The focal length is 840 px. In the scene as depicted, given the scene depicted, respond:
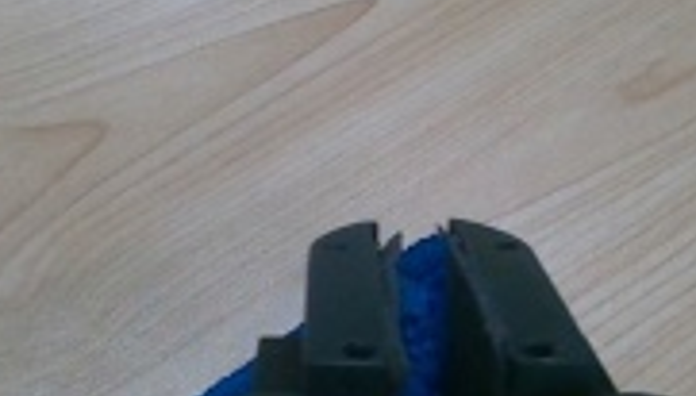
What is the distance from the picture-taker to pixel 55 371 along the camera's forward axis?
0.138 meters

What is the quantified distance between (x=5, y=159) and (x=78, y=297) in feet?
0.107

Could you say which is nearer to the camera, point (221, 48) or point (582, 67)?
point (221, 48)

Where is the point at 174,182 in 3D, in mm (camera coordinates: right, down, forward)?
(-34, -3, 162)

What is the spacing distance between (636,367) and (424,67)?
80 mm

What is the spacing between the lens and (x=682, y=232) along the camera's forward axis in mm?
182

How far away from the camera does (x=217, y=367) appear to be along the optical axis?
0.474 ft

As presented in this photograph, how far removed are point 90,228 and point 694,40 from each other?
15.6 centimetres

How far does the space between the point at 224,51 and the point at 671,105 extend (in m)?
0.106

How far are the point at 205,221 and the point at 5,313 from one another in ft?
0.130

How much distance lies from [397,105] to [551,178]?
3.7cm

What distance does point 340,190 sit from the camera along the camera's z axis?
0.170 m

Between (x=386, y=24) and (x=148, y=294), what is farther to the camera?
(x=386, y=24)

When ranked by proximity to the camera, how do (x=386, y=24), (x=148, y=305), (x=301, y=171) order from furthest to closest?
(x=386, y=24) > (x=301, y=171) > (x=148, y=305)

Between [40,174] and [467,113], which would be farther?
[467,113]

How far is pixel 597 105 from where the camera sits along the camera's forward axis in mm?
198

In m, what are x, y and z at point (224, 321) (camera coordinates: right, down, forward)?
(-0.022, 0.022, 0.149)

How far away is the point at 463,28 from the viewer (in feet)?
0.661

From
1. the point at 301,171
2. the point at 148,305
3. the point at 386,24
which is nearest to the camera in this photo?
the point at 148,305

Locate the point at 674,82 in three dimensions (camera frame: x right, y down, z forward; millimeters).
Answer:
(79, -28, 207)

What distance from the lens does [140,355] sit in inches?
5.61

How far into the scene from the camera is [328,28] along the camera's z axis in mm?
193

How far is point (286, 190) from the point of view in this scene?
16.7 centimetres
